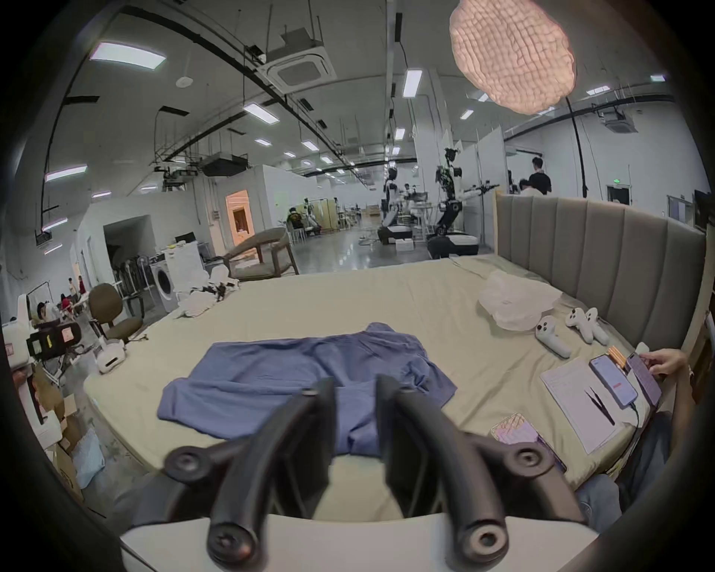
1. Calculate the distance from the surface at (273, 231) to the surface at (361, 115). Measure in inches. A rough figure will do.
Around 286 inches
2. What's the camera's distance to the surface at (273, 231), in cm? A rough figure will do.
Around 193 centimetres
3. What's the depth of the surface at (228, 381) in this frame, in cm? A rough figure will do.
Around 41 centimetres
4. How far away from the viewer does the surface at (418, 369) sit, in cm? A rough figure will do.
Around 40 centimetres
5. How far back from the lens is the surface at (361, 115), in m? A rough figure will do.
Around 6.18 metres
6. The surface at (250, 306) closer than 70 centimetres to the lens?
No
